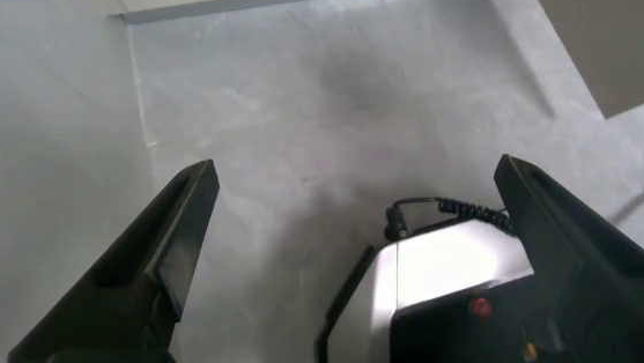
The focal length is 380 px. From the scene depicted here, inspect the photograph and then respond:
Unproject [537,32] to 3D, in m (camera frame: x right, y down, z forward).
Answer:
(0.504, -0.348, 0.864)

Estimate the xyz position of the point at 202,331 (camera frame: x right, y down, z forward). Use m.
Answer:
(-0.216, 0.272, 0.681)

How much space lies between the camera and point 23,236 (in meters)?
0.36

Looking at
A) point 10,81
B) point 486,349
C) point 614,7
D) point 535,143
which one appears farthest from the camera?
point 535,143

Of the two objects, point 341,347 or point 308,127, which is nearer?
point 341,347

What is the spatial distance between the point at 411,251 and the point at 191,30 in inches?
24.35

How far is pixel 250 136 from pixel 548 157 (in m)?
0.64

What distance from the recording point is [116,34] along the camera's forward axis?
676mm

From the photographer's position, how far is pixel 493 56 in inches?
33.10

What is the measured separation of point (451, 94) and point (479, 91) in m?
0.07

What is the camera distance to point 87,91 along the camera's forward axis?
53.9cm

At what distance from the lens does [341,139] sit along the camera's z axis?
0.77 m

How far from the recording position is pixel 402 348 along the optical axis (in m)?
0.49

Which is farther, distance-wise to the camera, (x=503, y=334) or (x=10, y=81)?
(x=503, y=334)

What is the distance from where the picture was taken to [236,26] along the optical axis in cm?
78.7

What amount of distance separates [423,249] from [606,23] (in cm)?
51.1

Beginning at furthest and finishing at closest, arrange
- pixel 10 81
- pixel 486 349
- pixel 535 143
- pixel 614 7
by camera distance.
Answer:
pixel 535 143 → pixel 614 7 → pixel 486 349 → pixel 10 81

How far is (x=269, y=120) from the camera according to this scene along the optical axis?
76.3cm

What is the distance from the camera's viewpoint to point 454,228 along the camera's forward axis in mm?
510

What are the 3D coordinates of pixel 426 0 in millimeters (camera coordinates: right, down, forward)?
(238, -414, 853)

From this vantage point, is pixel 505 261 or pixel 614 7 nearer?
pixel 505 261

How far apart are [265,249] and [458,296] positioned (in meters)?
0.36

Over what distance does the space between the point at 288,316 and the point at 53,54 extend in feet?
1.78
